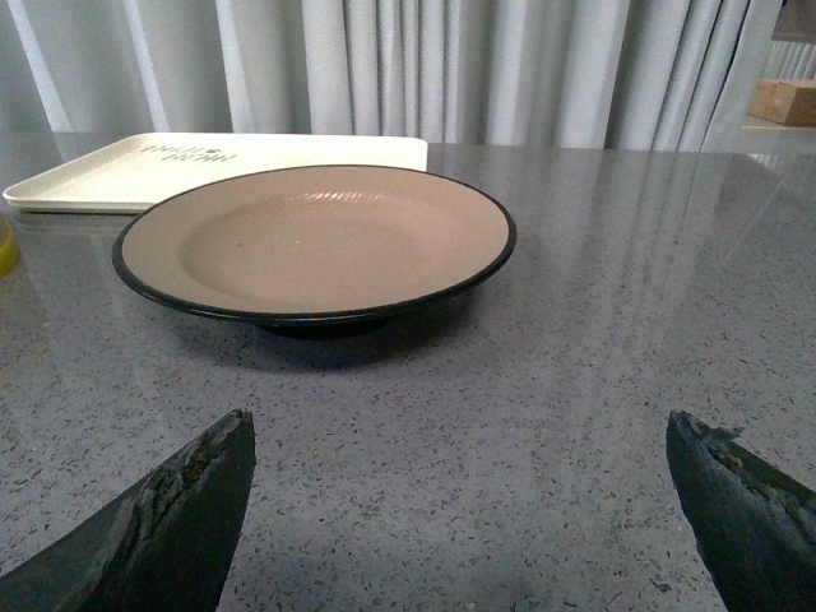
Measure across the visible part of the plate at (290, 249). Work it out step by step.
Actual size ≈ 21.0 cm
Edges: (113, 256), (513, 241)
Apparent size = sqrt((513 - 113)^2 + (256 - 241)^2) = 400 px
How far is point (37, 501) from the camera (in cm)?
18.6
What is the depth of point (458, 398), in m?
0.238
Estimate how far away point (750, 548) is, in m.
0.077
